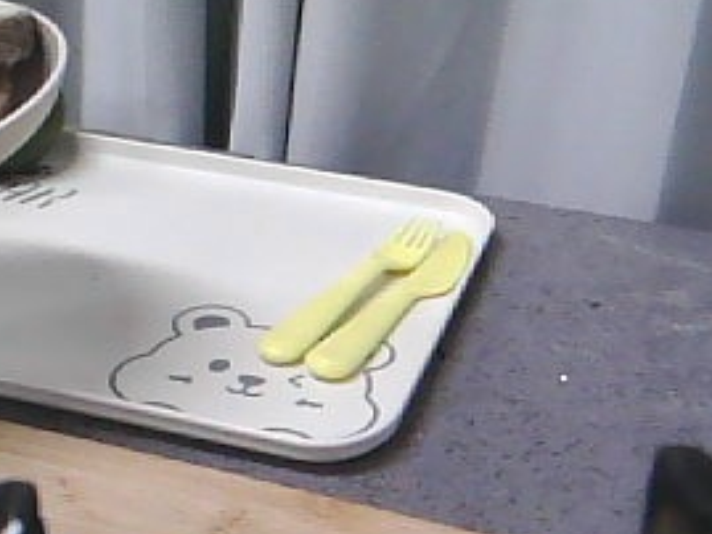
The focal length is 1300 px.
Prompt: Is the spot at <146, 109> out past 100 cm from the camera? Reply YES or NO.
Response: NO

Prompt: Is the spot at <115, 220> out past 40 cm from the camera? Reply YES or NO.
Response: YES

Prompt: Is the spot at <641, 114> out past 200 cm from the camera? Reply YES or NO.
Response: NO

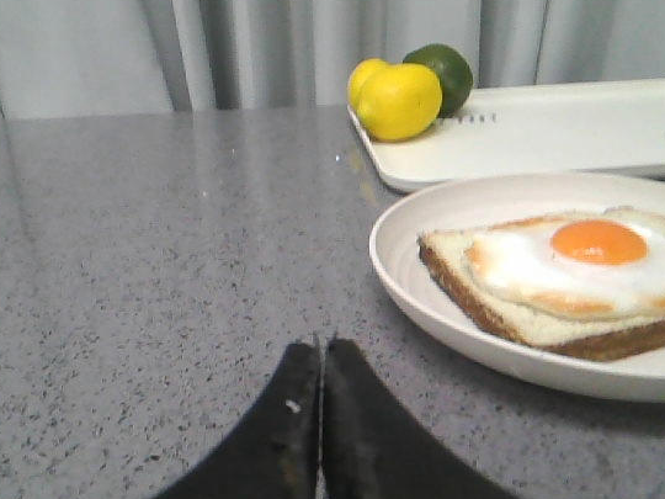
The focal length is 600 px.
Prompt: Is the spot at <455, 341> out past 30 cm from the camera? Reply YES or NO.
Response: NO

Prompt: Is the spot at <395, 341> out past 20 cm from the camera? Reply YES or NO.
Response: YES

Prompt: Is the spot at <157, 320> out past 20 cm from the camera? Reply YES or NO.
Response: YES

